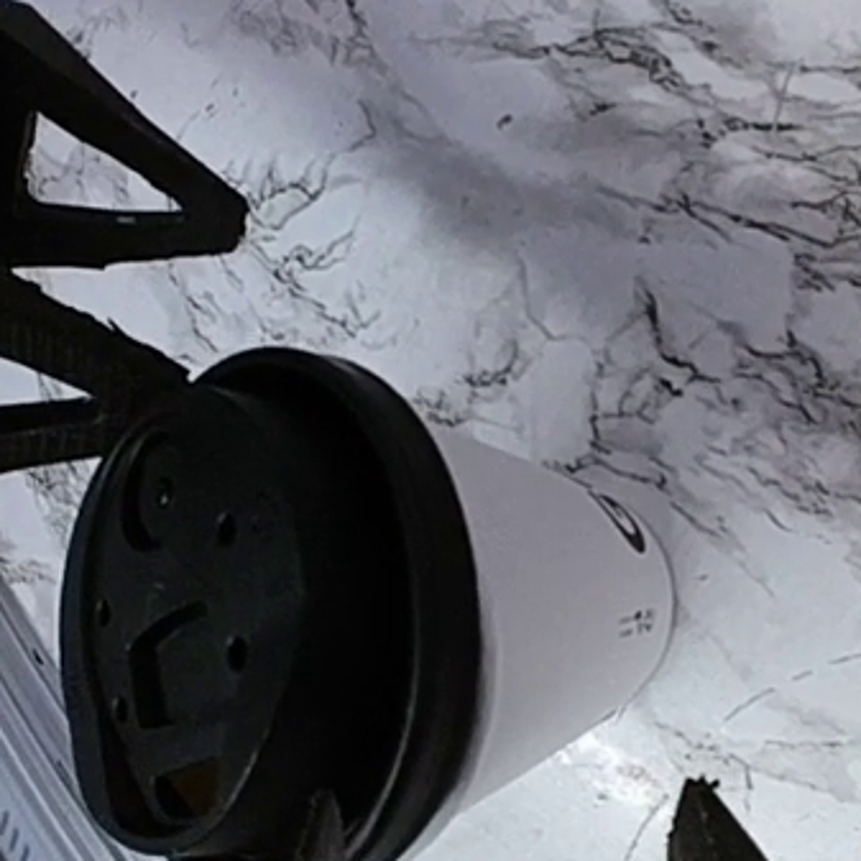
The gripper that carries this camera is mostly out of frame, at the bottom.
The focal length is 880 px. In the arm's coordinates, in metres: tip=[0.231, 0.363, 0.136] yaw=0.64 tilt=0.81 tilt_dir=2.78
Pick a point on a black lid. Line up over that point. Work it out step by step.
Black lid: at (274, 632)
Where the gripper would land: (756, 689)
Offset right in the picture ≈ -0.028 m
Offset up in the picture ≈ 0.025 m
Picture right, in the arm's axes = (cos(yaw), sin(yaw)) = (cos(0.64), sin(0.64)) = (0.802, 0.597)
Picture up, in the arm's axes = (-sin(yaw), cos(yaw)) = (-0.597, 0.802)
Move = offset right × picture right + offset up × picture up = -0.028 × (0.802, 0.597) + 0.025 × (-0.597, 0.802) = (-0.037, 0.003) m
New position = tip + move = (0.231, 0.363) + (-0.037, 0.003) = (0.194, 0.366) m
Distance to move = √((-0.037)² + 0.003²) = 0.037 m
Lined up to begin with (within 0.02 m)? 0.037 ≥ 0.02, so no
